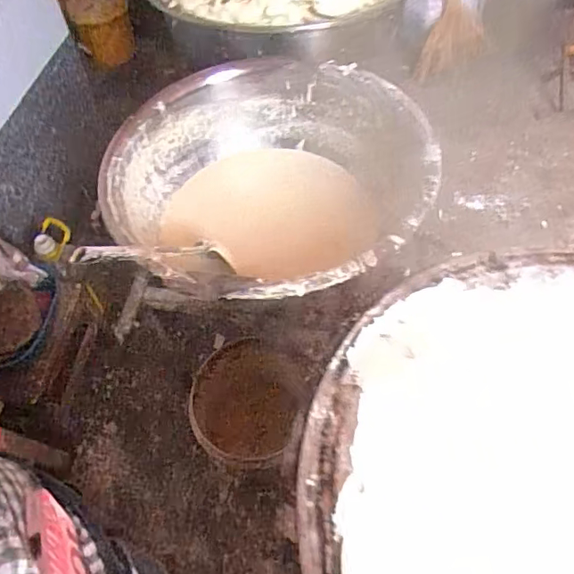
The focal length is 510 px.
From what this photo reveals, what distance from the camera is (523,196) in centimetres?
168.0

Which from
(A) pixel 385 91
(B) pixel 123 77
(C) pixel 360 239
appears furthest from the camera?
(B) pixel 123 77

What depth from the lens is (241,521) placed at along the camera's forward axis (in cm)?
113.1

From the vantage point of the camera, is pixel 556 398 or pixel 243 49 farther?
pixel 243 49

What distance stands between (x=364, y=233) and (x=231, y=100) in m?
0.39

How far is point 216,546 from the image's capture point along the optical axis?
111.8 centimetres

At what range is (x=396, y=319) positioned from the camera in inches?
24.20

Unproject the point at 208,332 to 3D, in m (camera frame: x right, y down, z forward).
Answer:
(-0.155, 0.086, 0.986)

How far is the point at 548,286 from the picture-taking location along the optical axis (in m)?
0.64

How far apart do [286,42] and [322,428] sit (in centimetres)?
79.8

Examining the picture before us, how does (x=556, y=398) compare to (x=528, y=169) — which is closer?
(x=556, y=398)

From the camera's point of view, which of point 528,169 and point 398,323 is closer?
point 398,323

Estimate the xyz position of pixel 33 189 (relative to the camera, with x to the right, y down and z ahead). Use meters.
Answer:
(-0.735, -0.282, 1.404)

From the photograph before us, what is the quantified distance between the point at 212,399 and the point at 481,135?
1.39 metres

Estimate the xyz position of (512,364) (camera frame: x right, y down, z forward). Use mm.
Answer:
(259, 88, 611)

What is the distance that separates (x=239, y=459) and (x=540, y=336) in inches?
25.84

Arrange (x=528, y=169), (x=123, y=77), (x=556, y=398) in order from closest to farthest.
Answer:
1. (x=556, y=398)
2. (x=123, y=77)
3. (x=528, y=169)

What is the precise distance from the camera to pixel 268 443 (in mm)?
1056

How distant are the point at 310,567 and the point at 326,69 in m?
0.82

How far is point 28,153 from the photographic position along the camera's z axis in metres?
1.37

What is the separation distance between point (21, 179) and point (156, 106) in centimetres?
65.9

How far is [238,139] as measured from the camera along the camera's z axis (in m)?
1.06

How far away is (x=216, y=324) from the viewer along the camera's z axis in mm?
966
